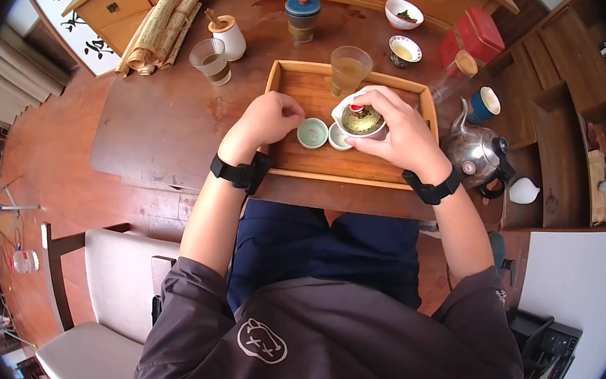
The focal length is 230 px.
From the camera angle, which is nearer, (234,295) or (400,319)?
(400,319)

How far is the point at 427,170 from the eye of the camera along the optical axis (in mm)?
278

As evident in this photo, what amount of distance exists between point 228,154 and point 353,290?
0.30m

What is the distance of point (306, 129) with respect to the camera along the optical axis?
43.9 cm

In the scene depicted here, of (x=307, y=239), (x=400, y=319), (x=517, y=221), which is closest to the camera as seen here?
(x=400, y=319)

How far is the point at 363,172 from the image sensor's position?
17.14 inches

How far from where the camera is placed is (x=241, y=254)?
502mm

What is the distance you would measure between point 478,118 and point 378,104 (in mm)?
399

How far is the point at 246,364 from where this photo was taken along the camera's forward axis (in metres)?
0.20

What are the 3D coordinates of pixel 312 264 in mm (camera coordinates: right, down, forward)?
(19, 157, 462)

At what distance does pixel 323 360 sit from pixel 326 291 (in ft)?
0.53

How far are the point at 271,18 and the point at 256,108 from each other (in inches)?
15.46

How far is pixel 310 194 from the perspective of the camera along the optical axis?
445mm

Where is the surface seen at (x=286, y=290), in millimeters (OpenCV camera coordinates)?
(-32, 185, 389)

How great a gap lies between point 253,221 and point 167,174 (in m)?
0.23

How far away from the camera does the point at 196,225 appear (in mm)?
308

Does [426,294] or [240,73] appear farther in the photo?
[426,294]

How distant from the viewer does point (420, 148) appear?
0.890 feet

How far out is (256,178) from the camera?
1.195ft

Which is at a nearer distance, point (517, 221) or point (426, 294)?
point (426, 294)

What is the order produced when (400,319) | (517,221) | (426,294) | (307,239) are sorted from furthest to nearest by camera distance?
(517,221), (426,294), (307,239), (400,319)

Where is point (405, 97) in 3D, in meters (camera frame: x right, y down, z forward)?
(0.240, -0.216, 0.464)

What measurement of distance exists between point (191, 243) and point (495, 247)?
4.472ft
